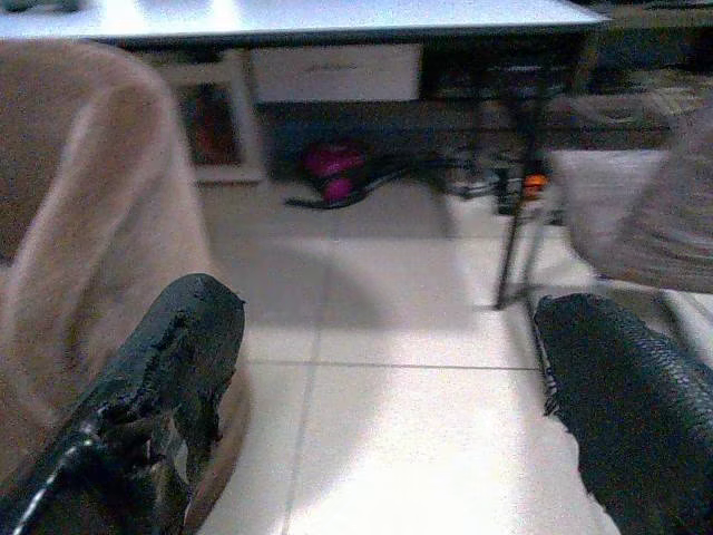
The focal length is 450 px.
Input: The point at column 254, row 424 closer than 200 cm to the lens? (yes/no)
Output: yes
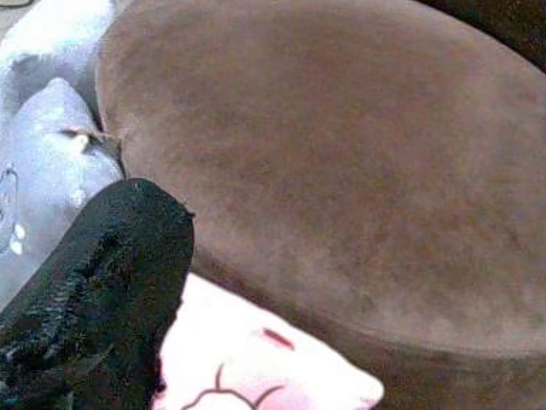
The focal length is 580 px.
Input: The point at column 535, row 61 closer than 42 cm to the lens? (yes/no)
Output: no
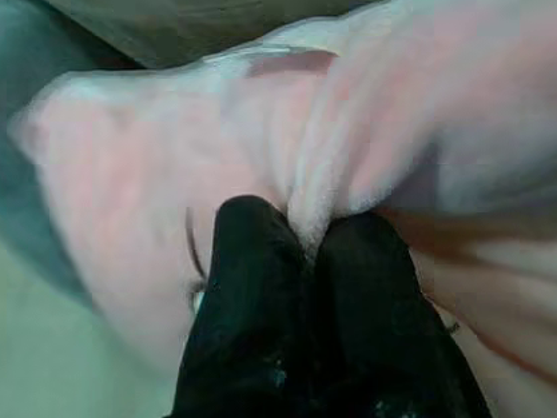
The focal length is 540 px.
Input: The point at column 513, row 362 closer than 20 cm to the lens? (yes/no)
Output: yes
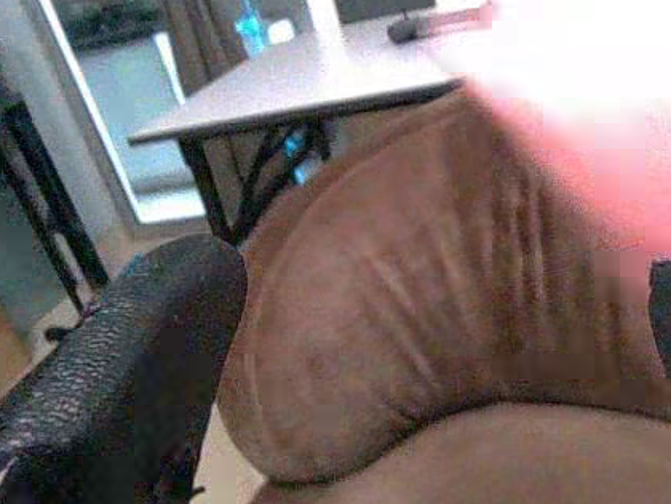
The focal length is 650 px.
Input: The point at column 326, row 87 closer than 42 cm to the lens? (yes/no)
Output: no
